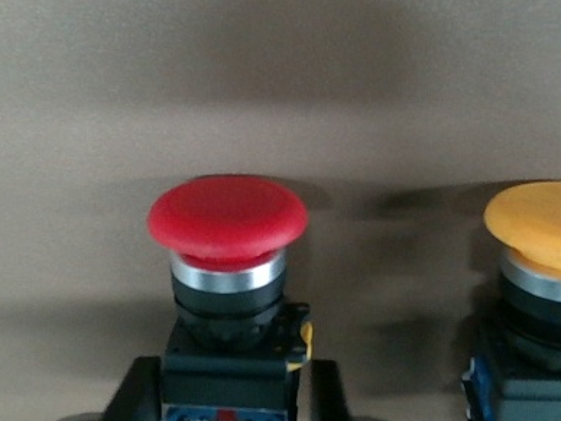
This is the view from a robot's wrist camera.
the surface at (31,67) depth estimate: 5.8 inches.
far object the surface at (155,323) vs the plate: Not in frame.
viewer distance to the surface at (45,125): 6.0 inches.
